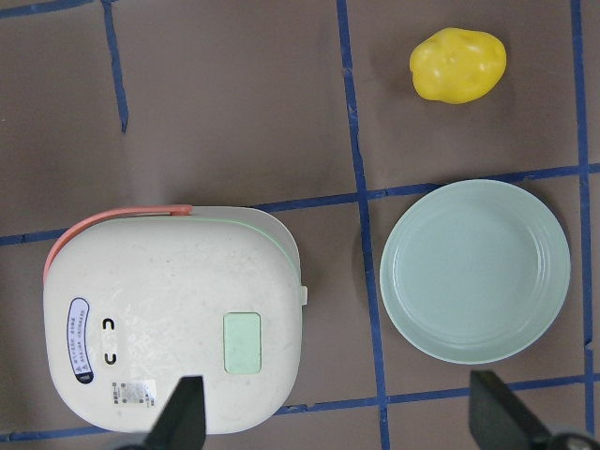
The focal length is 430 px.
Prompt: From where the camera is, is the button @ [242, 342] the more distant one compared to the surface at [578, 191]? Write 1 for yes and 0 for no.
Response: 0

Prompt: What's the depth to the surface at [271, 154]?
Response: Roughly 46.5 cm from the viewpoint.

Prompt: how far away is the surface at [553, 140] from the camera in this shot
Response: Looks like 45.5 cm.

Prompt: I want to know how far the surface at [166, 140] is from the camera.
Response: The surface at [166, 140] sits about 46.7 cm away.

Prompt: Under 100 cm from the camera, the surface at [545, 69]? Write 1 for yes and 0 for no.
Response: 1

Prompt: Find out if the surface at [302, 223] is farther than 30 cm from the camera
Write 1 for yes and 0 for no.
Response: 1

